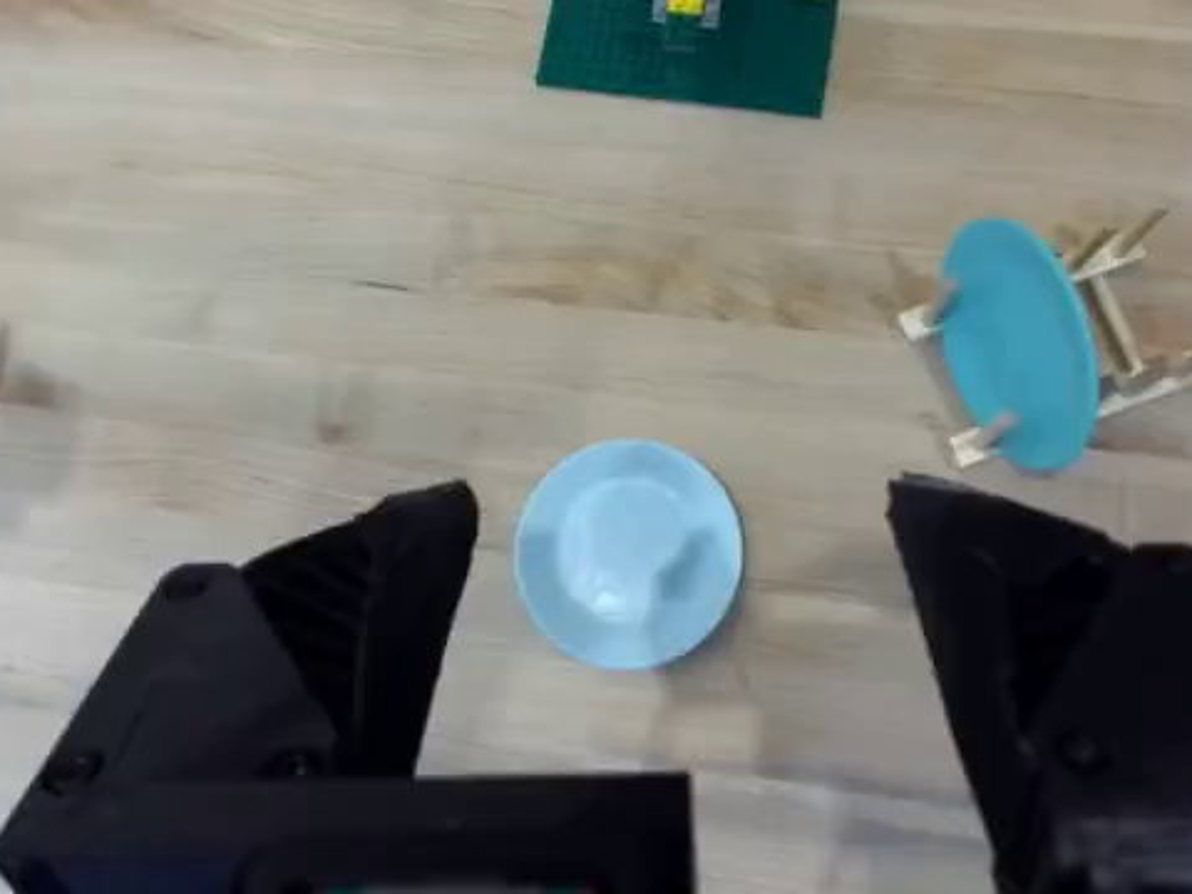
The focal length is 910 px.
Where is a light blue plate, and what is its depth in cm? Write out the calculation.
Location: (629, 532)
Opposite edges: (515, 553), (741, 553)
Apparent size = 741 - 515 = 226 px
Actual size ≈ 11.4 cm
Depth = focal length × actual size / apparent size = 910 × 11.4 / 226 = 45.9 cm
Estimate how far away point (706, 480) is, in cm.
45.5
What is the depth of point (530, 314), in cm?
48.7
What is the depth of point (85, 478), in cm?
49.1
